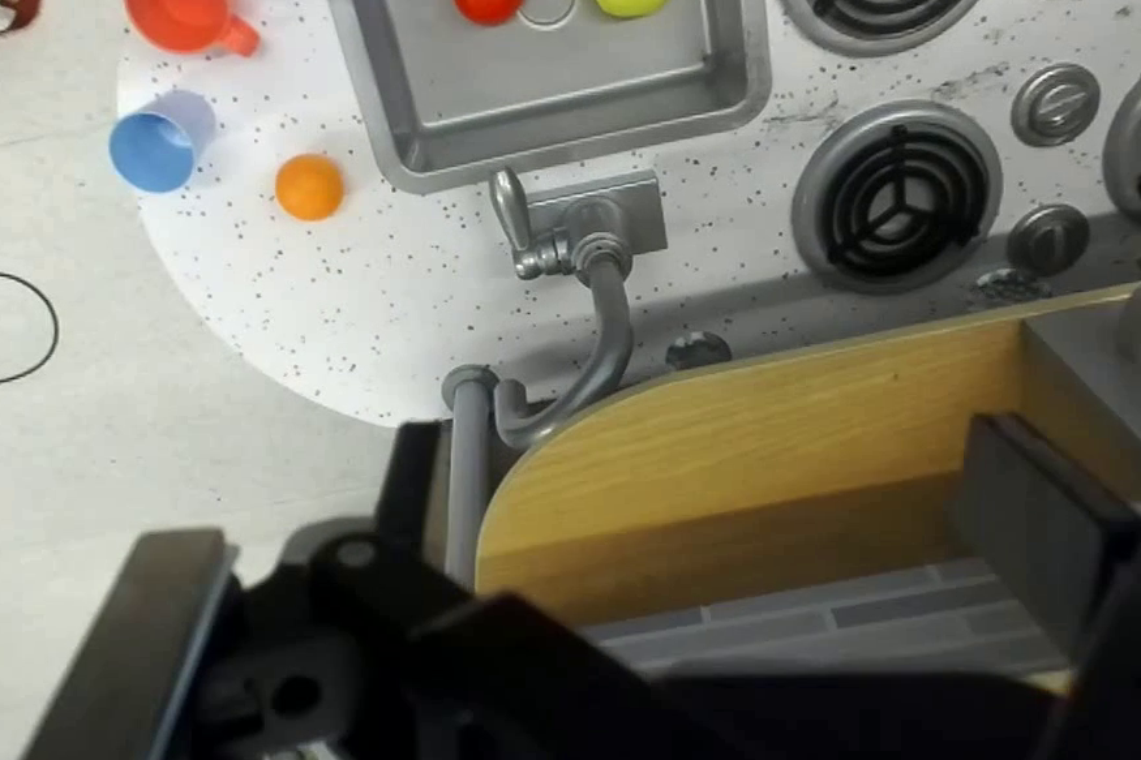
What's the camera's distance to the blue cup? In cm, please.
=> About 55.7 cm.
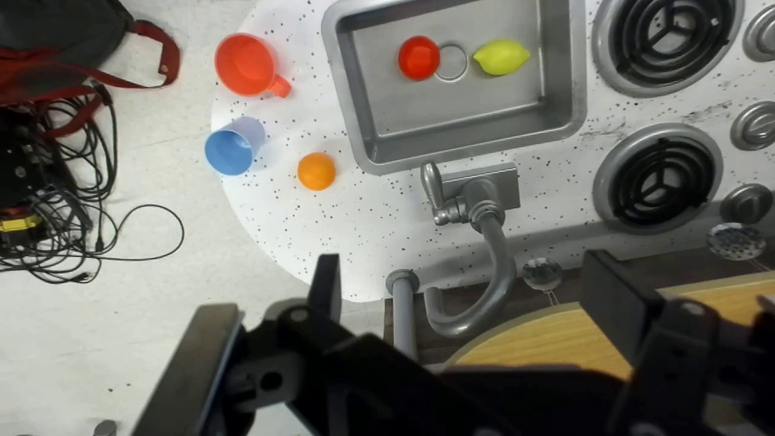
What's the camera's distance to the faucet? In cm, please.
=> About 44.6 cm.
